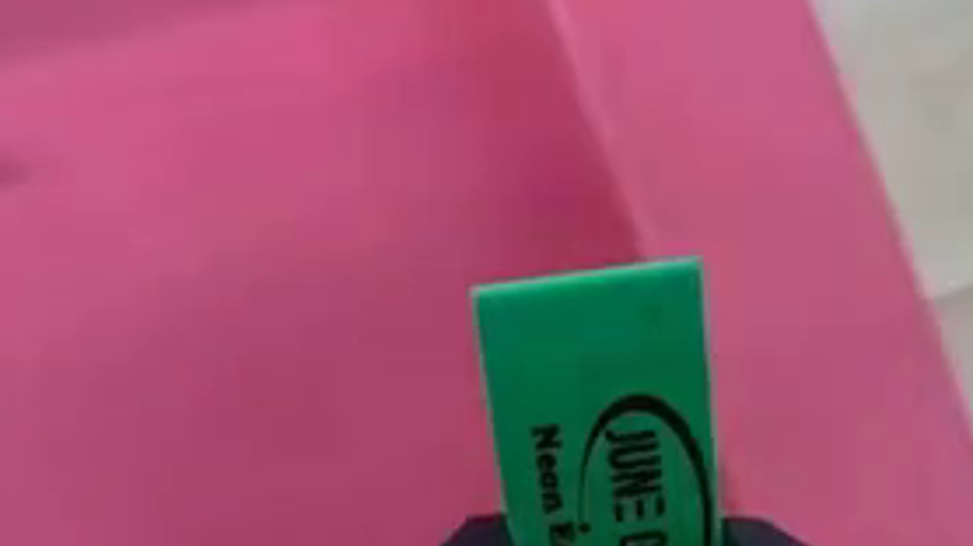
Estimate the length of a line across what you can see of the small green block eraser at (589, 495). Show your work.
Physical span ≈ 1.9 cm
Edge pixels: (506, 502), (715, 486)
Span in pixels = √((715 − 506)² + (502 − 486)²) = 210 px
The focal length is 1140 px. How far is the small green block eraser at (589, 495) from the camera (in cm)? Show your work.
Distance = focal length × physical span ÷ span in pixels = 1140 × 1.9 ÷ 210 = 10.3 cm
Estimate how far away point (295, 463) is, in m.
0.199
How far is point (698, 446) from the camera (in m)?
0.100
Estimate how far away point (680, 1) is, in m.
0.220
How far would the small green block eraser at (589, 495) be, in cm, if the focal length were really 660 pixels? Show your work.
Distance = focal length × physical span ÷ span in pixels = 660 × 1.9 ÷ 210 = 6.0 cm
